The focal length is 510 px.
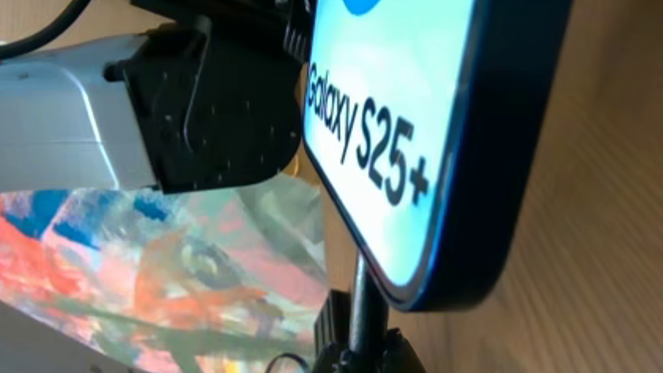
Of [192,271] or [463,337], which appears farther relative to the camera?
[192,271]

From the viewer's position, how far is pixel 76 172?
224 mm

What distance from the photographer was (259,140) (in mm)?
220

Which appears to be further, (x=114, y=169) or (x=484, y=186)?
(x=114, y=169)

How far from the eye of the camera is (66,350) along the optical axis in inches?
12.67

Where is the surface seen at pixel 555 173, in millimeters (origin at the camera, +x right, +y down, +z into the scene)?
(121, -7, 271)

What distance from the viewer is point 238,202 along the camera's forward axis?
93.7 centimetres

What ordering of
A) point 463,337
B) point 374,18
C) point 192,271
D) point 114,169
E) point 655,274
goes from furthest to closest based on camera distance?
point 192,271 > point 463,337 > point 114,169 > point 655,274 > point 374,18

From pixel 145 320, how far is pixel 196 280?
15.8cm

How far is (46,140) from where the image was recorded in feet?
0.71

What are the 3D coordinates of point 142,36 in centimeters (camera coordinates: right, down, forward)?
(-8.3, -6.6, 22.9)

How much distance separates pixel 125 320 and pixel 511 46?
45.80 inches

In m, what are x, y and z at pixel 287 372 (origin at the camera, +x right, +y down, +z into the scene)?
(-0.100, 0.425, 1.165)

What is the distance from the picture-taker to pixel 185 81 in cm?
20.7

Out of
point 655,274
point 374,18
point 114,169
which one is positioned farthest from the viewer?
point 114,169

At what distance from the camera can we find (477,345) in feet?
0.97

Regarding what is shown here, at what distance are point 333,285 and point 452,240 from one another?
0.60 m

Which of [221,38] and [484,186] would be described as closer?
[484,186]

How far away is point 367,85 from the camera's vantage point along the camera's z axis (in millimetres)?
63

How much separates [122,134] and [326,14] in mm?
151

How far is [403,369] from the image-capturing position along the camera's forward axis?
0.253 ft

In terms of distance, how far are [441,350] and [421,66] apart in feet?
1.05

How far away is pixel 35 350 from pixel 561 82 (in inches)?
13.60
